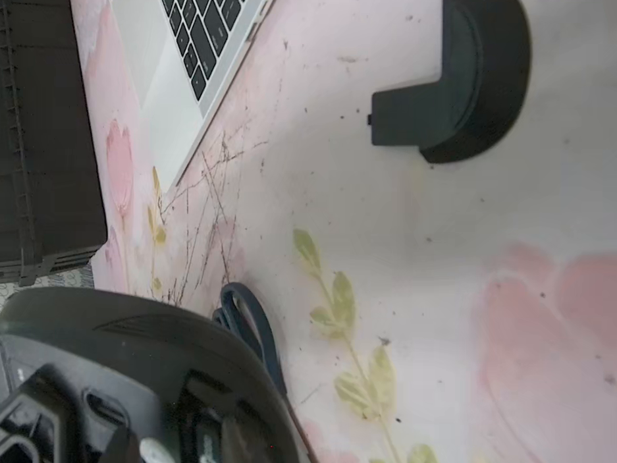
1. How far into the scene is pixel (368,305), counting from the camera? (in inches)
8.2in
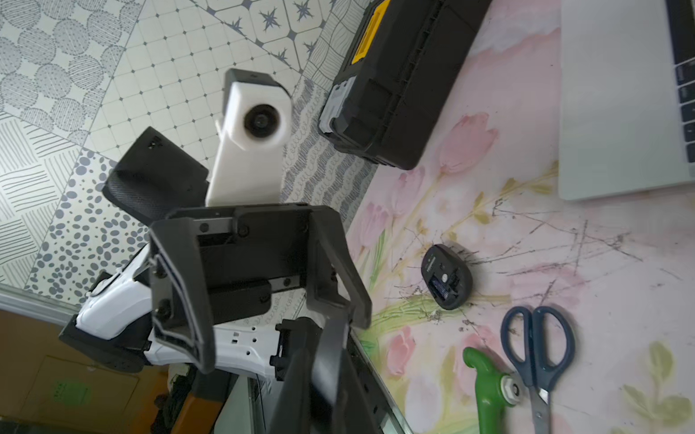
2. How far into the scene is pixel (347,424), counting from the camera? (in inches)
2.7in
